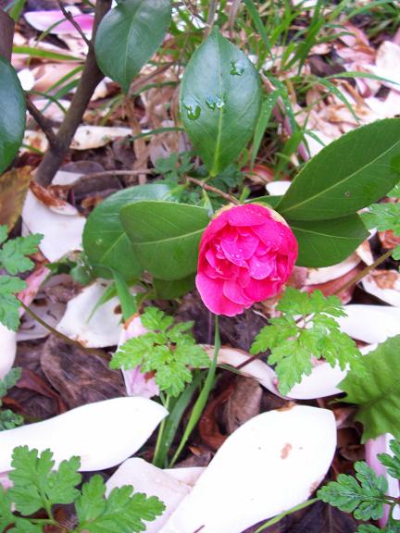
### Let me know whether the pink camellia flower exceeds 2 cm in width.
Yes.

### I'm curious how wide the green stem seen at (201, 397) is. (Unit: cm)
0.4 cm.

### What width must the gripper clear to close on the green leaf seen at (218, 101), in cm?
4.1 cm.

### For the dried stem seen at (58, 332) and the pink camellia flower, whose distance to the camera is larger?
The dried stem.

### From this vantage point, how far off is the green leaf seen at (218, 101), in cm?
40.7 cm.

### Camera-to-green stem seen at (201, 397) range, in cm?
43.5 cm.

